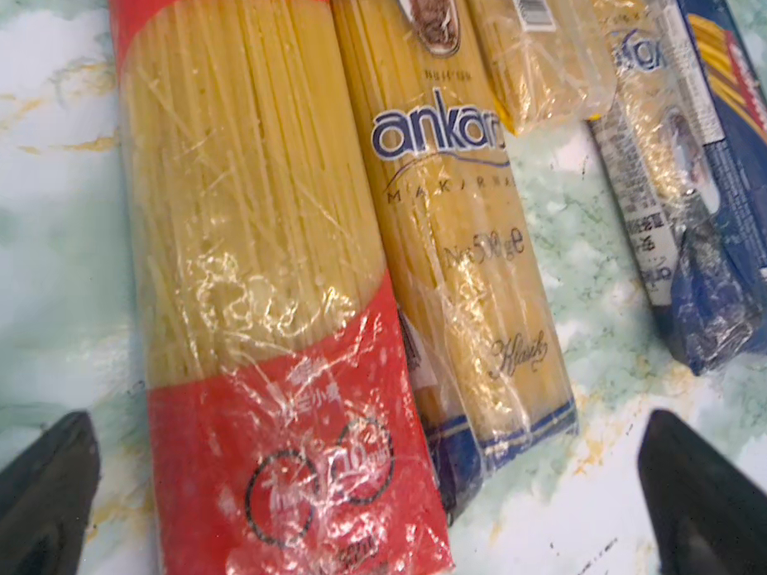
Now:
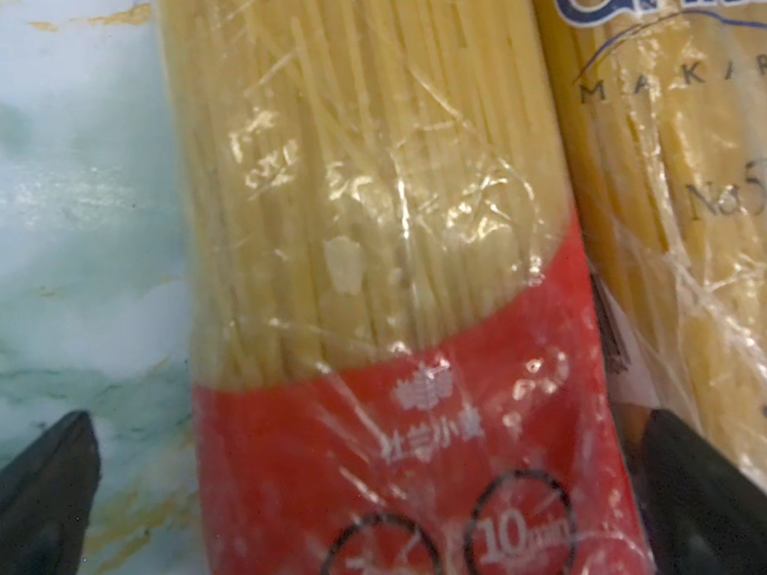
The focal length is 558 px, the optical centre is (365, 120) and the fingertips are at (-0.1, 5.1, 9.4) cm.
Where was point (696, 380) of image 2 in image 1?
[454, 362]
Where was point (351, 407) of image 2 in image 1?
[263, 384]
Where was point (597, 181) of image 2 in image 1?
[398, 249]
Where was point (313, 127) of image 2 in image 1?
[239, 215]
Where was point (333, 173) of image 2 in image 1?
[251, 242]
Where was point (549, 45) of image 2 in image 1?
[370, 170]
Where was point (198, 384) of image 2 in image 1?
[155, 388]
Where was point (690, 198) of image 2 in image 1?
[446, 256]
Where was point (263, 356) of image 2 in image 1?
[205, 359]
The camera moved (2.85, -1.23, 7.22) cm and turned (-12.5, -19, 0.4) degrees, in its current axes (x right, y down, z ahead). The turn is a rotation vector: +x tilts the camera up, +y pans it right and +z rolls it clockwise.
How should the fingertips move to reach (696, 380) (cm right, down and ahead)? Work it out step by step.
Match in image 1: (454, 362)
Lens distortion: small
Corrected for the turn = (454, 362) rotated by (12.5, 19, -0.4) degrees = (650, 244)
Shift in y = 244 - 380 = -136 px
Pixels from centre = 244 - 120 = 124 px
Depth = (focal length * move down - pixels from centre * move ahead) / shift = (558 * (-1.23) - 124 * 7.22) / (-136) = (-686.34 - 895.28) / (-136) = -1581.62 / (-136) = 11.6 cm
Right of the camera ≈ 6.9 cm
Down from the camera ≈ 5.1 cm
From the fingertips = (right, down, depth) - fingertips = (6.9, 5.1, 11.6) - (-0.1, 5.1, 9.4) = (7.0, 0.0, 2.2) cm
If I closed now, would that point be between the fingertips? no
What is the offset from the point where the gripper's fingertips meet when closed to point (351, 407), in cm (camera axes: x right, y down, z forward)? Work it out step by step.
Match in image 1: (263, 384)
Lens distortion: small
Corrected for the turn = (263, 384) rotated by (12.5, 19, -0.4) degrees = (452, 245)
Shift in y = 245 - 407 = -162 px
Pixels from centre = 245 - 120 = 125 px
Depth = (focal length * move down - pixels from centre * move ahead) / shift = (558 * (-1.23) - 125 * 7.22) / (-162) = (-686.34 - 902.5) / (-162) = -1588.84 / (-162) = 9.8 cm
Right of the camera ≈ -0.3 cm
Down from the camera ≈ 4.7 cm
From the fingertips = (right, down, depth) - fingertips = (-0.3, 4.7, 9.8) - (-0.1, 5.1, 9.4) = (-0.2, -0.4, 0.4) cm
If I closed now, would that point be between the fingertips? maybe
